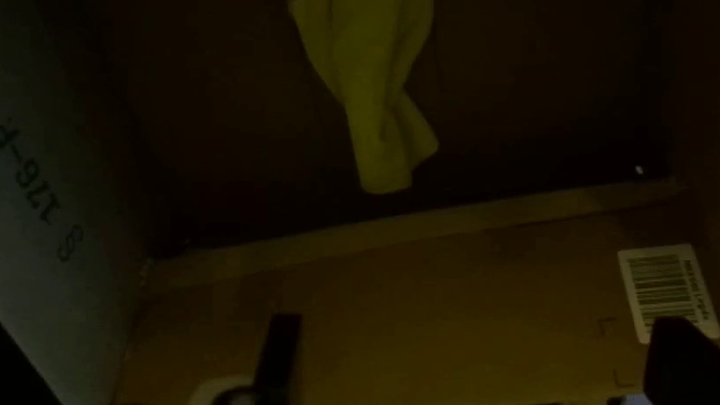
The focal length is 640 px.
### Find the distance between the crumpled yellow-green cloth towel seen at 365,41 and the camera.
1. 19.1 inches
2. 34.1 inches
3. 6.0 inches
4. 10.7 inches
1. 19.1 inches

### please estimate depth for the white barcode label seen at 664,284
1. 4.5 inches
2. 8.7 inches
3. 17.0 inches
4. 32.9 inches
3. 17.0 inches

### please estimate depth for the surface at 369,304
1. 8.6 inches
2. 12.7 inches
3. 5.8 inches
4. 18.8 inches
4. 18.8 inches

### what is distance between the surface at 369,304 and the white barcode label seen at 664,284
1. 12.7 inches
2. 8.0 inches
2. 8.0 inches

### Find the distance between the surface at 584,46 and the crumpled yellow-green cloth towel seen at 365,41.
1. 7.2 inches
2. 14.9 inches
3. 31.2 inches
1. 7.2 inches

